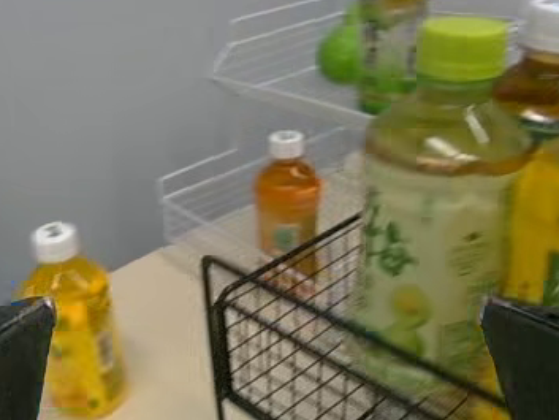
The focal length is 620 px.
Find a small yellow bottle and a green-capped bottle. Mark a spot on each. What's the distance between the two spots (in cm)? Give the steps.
Small yellow bottle: at (84, 378), depth ≈ 46.7 cm
Green-capped bottle: at (444, 152), depth ≈ 21.9 cm
Gap across the image ≈ 22.1 cm
Depth gap = 46.7 - 21.9 = 24.8 cm
Total distance = √(gap across the image² + depth gap²) = √(22.1² + 24.8²) = 33.2 cm
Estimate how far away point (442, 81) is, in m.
0.220
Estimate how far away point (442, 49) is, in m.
0.215
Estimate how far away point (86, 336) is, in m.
0.451
